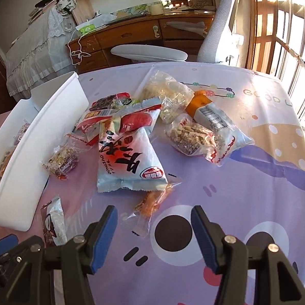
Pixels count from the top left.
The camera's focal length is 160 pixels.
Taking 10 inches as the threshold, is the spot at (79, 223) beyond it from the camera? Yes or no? No.
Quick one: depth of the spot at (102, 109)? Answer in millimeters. Close to 221 millimeters.
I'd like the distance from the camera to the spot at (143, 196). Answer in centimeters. About 18.0 centimeters.
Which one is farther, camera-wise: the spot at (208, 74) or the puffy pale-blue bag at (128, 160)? The spot at (208, 74) is the farther one.
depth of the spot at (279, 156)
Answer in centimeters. Estimated at 16.6 centimeters.
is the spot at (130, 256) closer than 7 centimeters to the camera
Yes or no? No.
